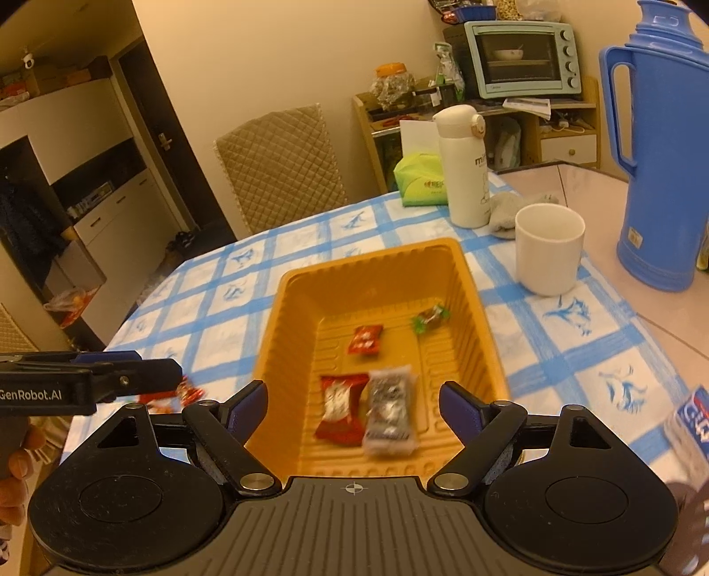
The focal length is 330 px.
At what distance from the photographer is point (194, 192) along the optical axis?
294.5 cm

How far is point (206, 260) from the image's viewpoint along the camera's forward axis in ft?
2.264

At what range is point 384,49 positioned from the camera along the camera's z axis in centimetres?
103.0

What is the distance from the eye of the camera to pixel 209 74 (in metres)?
1.044

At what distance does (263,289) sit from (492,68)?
1.054 metres

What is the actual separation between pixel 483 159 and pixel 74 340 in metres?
2.586

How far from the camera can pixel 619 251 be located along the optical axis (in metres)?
0.345

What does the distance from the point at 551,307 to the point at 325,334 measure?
27.3 cm

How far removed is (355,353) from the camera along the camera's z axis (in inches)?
14.56

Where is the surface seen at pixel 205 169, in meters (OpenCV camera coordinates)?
(-0.689, -0.639, 1.338)

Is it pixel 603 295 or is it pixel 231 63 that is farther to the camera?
pixel 231 63

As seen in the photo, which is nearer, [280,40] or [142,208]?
[280,40]

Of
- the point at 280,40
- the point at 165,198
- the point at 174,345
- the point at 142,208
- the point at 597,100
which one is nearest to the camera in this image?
the point at 174,345

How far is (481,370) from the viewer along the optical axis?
0.810 feet

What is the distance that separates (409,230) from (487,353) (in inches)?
13.16

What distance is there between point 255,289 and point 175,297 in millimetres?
218

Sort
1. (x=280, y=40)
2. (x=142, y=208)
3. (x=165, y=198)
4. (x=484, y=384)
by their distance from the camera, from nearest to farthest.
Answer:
1. (x=484, y=384)
2. (x=280, y=40)
3. (x=142, y=208)
4. (x=165, y=198)

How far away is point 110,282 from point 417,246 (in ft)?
8.092

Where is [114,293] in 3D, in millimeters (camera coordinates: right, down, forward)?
(-1786, -102, 2008)

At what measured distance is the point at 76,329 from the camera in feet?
5.536

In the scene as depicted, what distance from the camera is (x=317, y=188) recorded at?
121.8 centimetres

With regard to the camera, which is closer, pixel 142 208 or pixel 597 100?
pixel 597 100

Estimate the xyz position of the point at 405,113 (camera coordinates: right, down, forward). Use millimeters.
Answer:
(184, -692, 1038)
